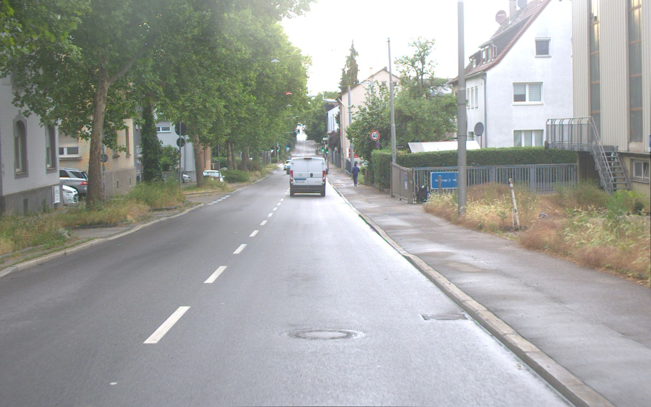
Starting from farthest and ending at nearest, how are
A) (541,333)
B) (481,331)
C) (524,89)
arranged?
(524,89), (481,331), (541,333)

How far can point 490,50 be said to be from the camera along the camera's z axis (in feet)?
261

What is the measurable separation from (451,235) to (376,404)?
62.8 ft

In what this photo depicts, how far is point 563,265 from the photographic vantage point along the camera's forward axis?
17770 millimetres

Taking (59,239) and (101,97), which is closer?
(59,239)

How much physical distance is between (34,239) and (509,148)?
4455 centimetres

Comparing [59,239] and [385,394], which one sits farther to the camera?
[59,239]

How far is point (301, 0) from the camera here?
5311 cm

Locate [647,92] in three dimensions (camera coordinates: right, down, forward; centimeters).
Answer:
(1142, -373, 4094)

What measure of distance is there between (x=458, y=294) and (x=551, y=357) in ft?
18.2

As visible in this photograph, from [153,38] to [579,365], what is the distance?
29.7 metres

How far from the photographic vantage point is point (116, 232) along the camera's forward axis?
98.2ft

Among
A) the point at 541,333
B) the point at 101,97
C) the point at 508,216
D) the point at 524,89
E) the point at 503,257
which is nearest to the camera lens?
the point at 541,333

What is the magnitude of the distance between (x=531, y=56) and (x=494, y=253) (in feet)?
167

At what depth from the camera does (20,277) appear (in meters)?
17.5

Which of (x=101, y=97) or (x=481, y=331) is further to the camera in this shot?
(x=101, y=97)

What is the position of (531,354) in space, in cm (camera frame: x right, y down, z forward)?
(173, 129, 970)

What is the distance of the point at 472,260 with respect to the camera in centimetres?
1951

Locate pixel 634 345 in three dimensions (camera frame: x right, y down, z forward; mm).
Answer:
(2647, 1229, 9872)

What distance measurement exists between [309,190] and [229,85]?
7746 millimetres

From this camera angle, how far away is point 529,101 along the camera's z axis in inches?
2769

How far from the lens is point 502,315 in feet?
39.7

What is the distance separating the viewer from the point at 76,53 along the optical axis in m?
32.5
